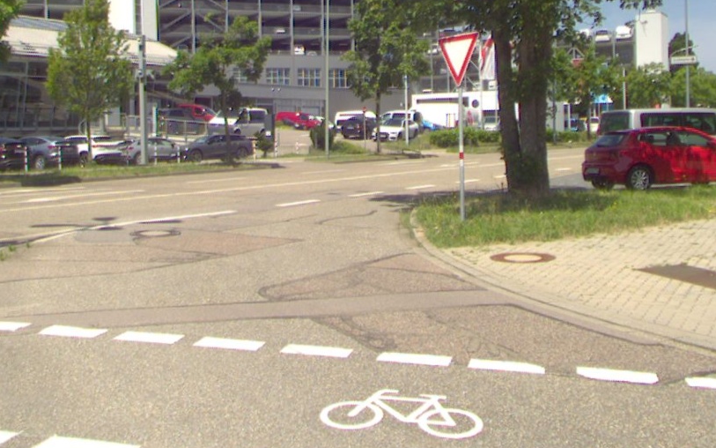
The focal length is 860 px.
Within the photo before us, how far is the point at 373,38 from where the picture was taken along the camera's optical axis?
43139 mm

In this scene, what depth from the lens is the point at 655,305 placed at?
825 centimetres

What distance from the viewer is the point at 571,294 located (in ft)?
28.9

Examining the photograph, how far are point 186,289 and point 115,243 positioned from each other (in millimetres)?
3956

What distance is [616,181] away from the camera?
1988 centimetres

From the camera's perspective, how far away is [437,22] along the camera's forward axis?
16130 mm

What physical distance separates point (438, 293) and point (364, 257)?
8.46 feet

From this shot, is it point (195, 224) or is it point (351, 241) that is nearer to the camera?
point (351, 241)

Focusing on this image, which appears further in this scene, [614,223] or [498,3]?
[498,3]

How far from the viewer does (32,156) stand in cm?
3484

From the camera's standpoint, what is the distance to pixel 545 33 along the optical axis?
51.9ft

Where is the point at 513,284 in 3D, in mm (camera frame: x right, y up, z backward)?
(1626, -600, -9427)

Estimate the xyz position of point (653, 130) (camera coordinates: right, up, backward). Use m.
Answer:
(6.62, 2.04, -20.08)

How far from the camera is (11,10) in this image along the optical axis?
2305 cm

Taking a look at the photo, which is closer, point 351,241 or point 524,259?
point 524,259

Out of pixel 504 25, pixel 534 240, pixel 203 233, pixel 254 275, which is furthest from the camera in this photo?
pixel 504 25

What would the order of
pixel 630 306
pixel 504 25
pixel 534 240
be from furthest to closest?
pixel 504 25, pixel 534 240, pixel 630 306

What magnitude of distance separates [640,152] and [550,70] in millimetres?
5256

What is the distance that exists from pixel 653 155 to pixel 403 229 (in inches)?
317

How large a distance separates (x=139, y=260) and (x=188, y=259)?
608 mm

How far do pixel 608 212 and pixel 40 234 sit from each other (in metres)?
9.04

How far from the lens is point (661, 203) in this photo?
15398 mm

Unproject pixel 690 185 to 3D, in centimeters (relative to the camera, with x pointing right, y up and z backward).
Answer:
(699, 82, -1898)
